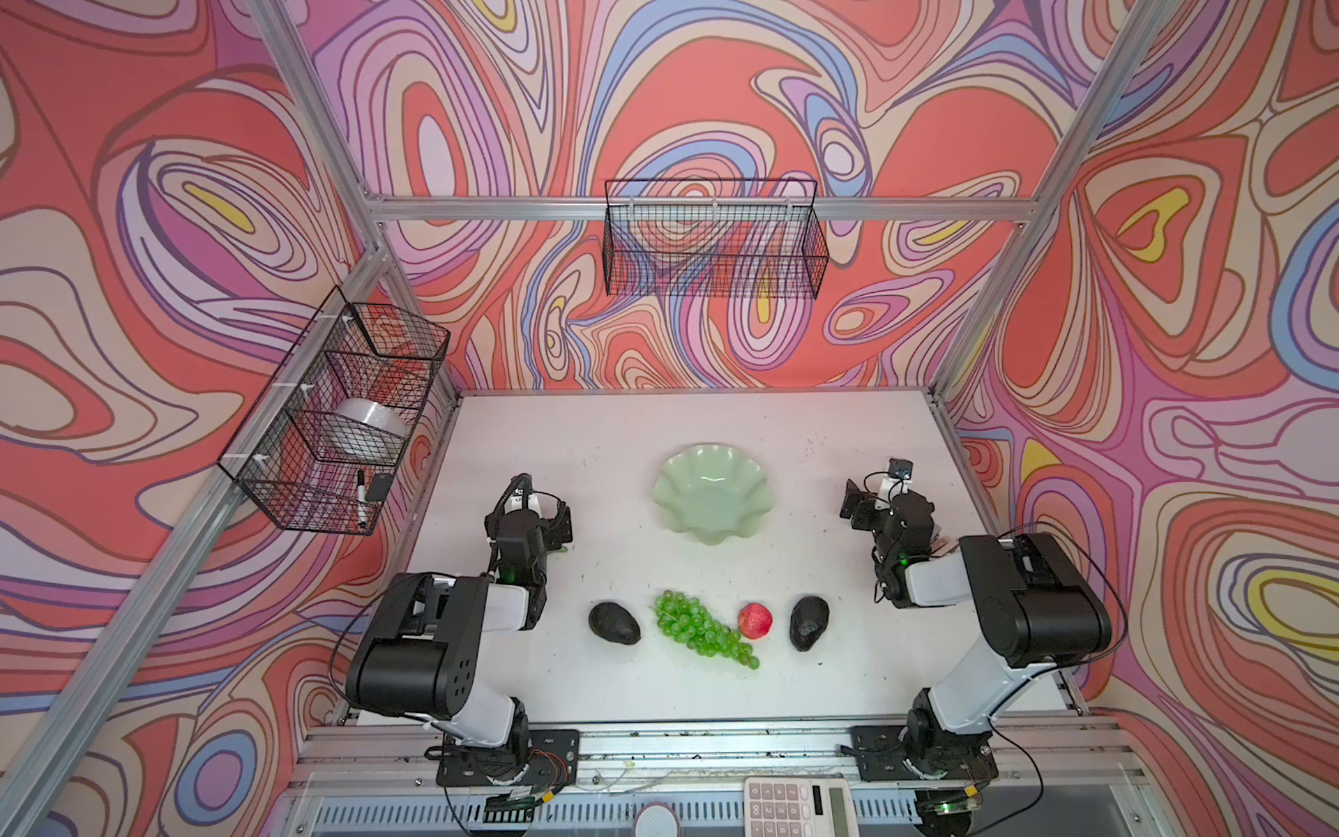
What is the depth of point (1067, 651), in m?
0.486
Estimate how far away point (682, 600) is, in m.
0.883
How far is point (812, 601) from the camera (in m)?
0.858
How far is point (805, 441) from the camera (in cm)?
114.8
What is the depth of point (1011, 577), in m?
0.515
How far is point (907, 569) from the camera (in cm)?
73.1
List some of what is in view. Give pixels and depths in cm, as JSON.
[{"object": "green grape bunch", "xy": [682, 616], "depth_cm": 82.8}, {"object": "red apple", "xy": [754, 619], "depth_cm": 83.4}]
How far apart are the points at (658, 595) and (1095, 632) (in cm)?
58.8
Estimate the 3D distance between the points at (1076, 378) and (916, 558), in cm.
42.6
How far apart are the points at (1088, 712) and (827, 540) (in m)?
0.484
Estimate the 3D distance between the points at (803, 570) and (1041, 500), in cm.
46.2
